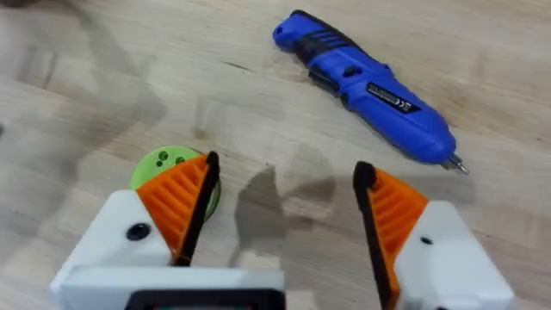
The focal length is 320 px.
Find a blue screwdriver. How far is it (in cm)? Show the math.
Pixel: (358, 78)
Opposite edges: (283, 20), (462, 162)
Apparent size = √((462 − 283)² + (162 − 20)²) = 228 px
Real size ≈ 21.9 cm
Distance = focal length × real size ÷ apparent size = 320 × 21.9 ÷ 228 = 30.7 cm
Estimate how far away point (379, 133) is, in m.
0.318
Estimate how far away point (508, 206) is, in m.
0.297
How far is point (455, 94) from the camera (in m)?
0.316
